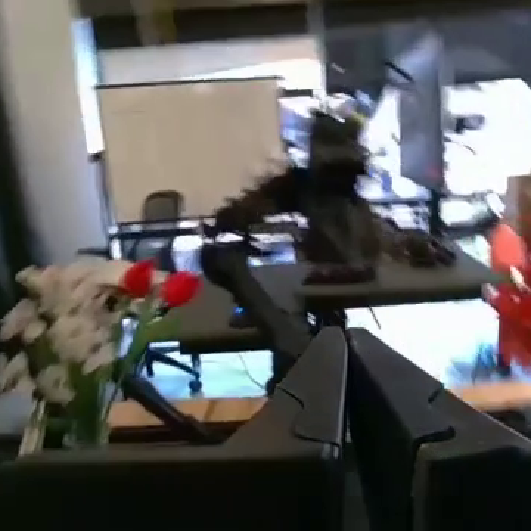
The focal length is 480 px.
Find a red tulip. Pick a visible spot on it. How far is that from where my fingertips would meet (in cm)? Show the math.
Where the fingertips would meet: at (354, 347), depth ≈ 10.9 cm
Red tulip: at (139, 275), depth ≈ 53.3 cm
Forward = object depth − fingertip depth = 53.3 − 10.9 = 42.4 cm
Right of the fingertips ≈ -19.9 cm
Down from the fingertips ≈ -0.9 cm
Total distance = √(forward² + right² + down²) = √(42.4² + (-19.9)² + (-0.9)²) = 46.8 cm
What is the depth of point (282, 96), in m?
3.17
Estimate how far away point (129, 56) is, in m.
3.33
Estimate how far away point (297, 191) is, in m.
0.55
